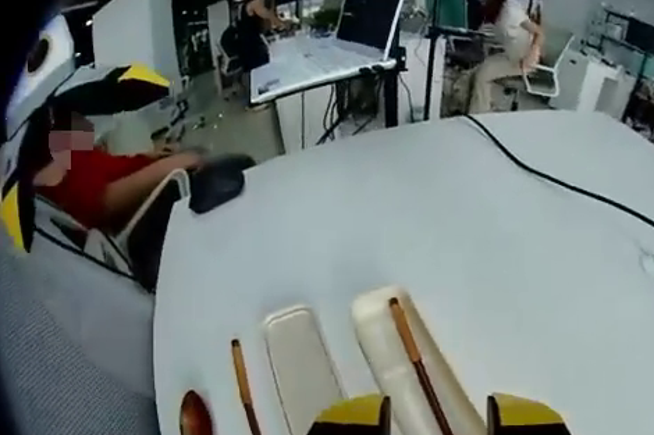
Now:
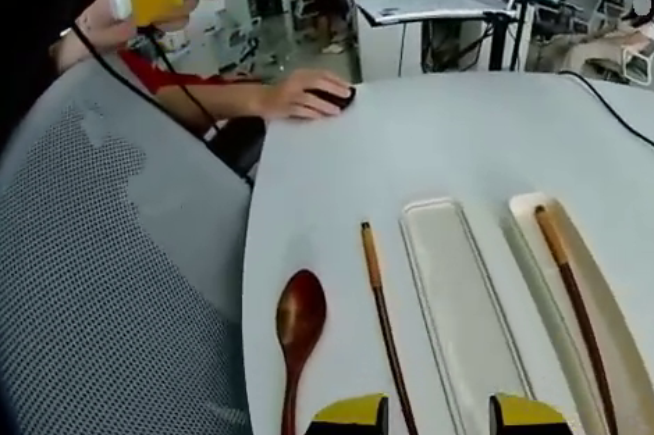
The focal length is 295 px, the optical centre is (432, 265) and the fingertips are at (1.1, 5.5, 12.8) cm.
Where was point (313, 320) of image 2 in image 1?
[203, 433]
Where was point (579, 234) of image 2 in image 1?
[425, 326]
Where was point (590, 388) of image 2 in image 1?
out of view
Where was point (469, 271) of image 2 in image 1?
[325, 378]
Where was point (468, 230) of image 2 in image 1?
[322, 335]
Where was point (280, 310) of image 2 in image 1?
[181, 424]
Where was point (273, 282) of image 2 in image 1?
[175, 397]
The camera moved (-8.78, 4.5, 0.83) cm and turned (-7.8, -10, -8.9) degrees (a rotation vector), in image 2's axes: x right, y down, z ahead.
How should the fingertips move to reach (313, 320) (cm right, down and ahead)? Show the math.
Same point in image 1: (203, 433)
Lens distortion: too large to triangulate
Depth ≈ 19.0 cm
Right of the camera ≈ -8.3 cm
Down from the camera ≈ 3.8 cm
From the fingertips = (right, down, depth) − fingertips = (-8.3, 3.8, 19.0) − (1.1, 5.5, 12.8) = (-9.4, -1.7, 6.2) cm
Between the fingers? no
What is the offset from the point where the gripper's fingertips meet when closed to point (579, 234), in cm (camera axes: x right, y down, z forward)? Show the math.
Same point in image 1: (425, 326)
Lens distortion: too large to triangulate
Depth ≈ 21.7 cm
Right of the camera ≈ 11.9 cm
Down from the camera ≈ -2.6 cm
From the fingertips = (right, down, depth) − fingertips = (11.9, -2.6, 21.7) − (1.1, 5.5, 12.8) = (10.8, -8.1, 8.9) cm
Between the fingers? no
